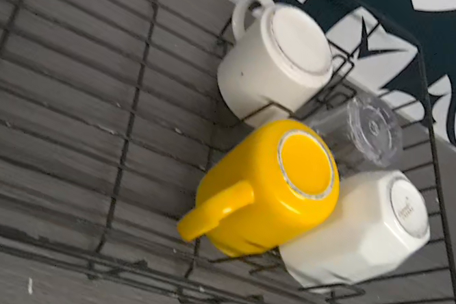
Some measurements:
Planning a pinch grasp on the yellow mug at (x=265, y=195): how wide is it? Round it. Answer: 8 centimetres
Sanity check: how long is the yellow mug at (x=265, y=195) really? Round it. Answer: 11 centimetres
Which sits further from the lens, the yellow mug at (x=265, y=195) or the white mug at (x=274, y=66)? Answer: The white mug
